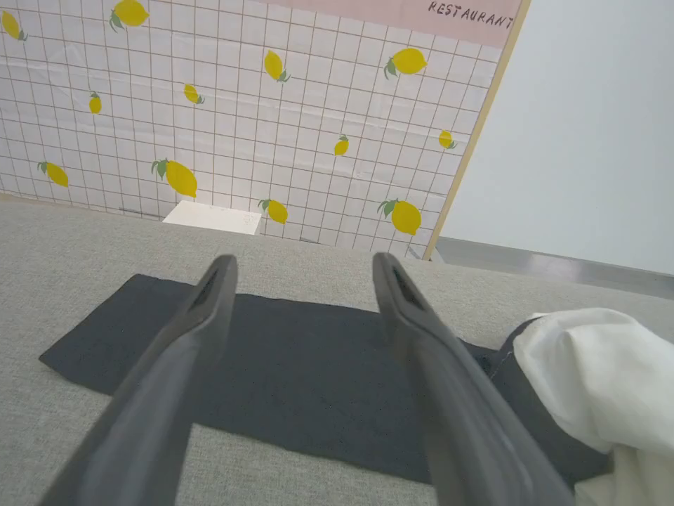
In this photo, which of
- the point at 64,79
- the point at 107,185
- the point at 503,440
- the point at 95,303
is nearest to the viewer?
the point at 503,440

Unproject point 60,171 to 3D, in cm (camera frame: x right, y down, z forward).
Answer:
(-69.6, -20.7, 78.0)

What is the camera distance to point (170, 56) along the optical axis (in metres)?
0.67

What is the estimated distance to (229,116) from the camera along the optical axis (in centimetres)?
73.6

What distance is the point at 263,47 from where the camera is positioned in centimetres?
67.0

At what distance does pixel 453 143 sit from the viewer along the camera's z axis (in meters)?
0.79

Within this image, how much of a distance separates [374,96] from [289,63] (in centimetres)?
18.9

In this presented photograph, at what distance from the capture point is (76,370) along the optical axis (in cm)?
19.6

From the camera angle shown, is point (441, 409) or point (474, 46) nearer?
point (441, 409)

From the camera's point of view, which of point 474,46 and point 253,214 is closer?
point 474,46

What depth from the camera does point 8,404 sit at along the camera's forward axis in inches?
6.75

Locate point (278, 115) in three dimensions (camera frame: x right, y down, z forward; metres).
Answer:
(-0.129, -0.302, 0.742)

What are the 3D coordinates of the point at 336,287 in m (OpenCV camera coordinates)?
(-0.001, 0.032, 0.329)

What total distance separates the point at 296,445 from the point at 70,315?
185mm

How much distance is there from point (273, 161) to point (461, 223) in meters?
0.61

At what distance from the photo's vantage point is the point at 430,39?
684mm

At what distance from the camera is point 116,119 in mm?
724

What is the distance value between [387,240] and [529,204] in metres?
0.46

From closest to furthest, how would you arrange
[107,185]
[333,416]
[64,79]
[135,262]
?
[333,416]
[135,262]
[64,79]
[107,185]

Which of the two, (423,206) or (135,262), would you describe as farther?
(423,206)

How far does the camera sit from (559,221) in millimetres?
1105

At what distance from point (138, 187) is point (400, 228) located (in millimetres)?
670

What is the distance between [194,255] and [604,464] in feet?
1.09
